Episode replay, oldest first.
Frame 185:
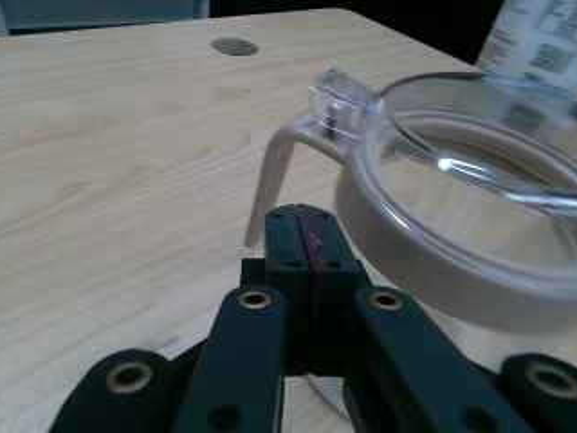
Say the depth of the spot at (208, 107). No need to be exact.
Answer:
Approximately 12 inches.
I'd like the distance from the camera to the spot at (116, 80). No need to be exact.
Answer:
Approximately 12 inches.
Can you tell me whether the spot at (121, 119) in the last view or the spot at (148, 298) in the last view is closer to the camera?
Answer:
The spot at (148, 298) in the last view.
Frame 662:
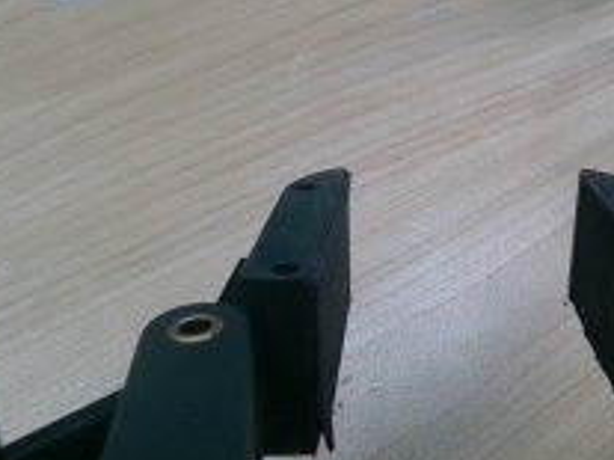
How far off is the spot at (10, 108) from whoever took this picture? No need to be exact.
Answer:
Approximately 8 inches.
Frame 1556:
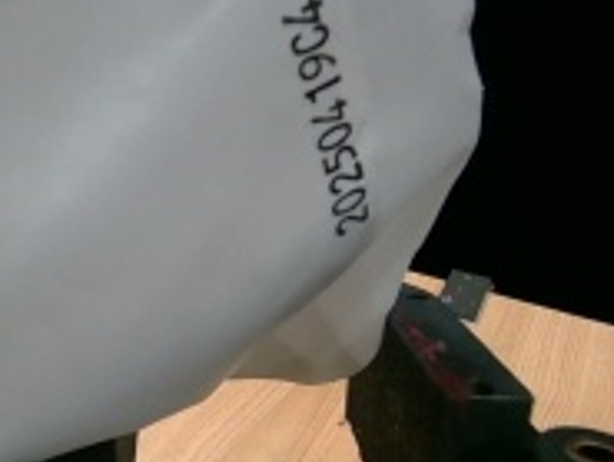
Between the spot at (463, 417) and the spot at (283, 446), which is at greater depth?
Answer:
The spot at (283, 446).
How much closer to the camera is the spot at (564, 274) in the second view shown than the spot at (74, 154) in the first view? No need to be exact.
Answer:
3 inches.
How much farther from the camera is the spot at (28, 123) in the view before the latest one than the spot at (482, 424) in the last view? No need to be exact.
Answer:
5 inches.
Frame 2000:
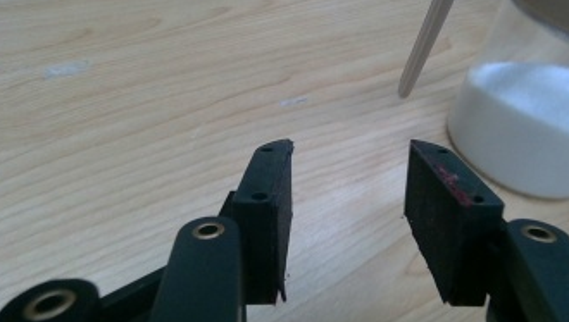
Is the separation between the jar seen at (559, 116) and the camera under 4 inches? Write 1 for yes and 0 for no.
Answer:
0
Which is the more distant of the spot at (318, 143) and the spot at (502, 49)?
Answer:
The spot at (318, 143).
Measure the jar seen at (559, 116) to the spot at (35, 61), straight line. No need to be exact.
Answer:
Approximately 10 inches.
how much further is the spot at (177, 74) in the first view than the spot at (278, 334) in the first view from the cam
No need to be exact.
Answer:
Approximately 11 inches.
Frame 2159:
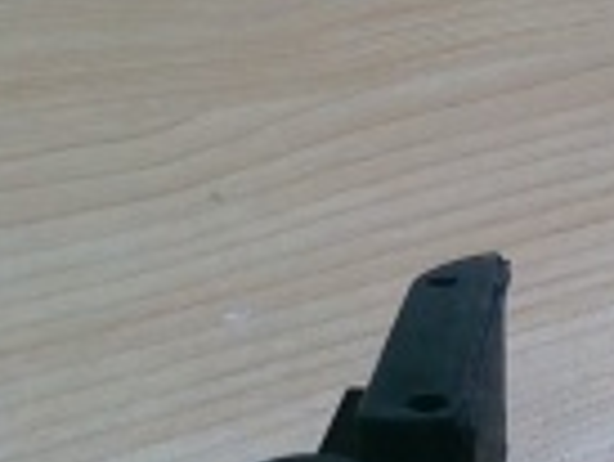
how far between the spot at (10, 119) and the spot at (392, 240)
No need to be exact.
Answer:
Approximately 3 inches.
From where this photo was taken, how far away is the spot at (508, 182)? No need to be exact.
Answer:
Approximately 7 inches.
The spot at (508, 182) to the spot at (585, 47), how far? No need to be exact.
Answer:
Approximately 2 inches.
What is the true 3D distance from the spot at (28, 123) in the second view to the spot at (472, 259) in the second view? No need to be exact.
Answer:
Approximately 5 inches.
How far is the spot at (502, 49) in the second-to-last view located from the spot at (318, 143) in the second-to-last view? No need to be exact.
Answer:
Approximately 4 inches.
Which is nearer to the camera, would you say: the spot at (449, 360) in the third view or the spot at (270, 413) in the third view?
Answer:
The spot at (449, 360) in the third view.
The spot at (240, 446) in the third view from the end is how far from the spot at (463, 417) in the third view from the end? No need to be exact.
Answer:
Approximately 8 inches.
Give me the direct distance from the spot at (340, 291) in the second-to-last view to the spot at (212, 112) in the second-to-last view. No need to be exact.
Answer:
Approximately 4 inches.
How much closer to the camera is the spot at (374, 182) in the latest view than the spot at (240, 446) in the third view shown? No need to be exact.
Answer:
3 inches.
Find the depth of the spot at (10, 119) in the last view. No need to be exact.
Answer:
Approximately 8 inches.
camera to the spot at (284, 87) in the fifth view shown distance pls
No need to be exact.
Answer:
Approximately 8 inches.
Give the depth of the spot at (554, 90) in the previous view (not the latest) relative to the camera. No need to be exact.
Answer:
Approximately 5 inches.
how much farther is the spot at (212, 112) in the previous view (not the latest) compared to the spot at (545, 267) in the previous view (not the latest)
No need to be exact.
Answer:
Approximately 6 inches.
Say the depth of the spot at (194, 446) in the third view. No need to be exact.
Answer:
Approximately 11 inches.
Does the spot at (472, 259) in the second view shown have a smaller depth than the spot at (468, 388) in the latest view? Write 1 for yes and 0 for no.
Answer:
0
